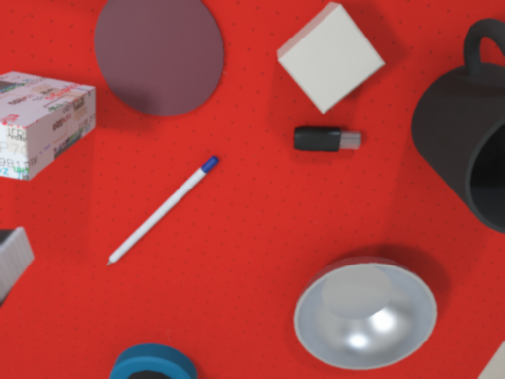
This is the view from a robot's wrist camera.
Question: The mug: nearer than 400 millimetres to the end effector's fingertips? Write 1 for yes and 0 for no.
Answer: 1

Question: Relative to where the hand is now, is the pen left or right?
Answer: Left.

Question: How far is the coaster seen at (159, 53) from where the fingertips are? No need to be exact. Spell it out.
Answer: Two hundred forty-three millimetres.

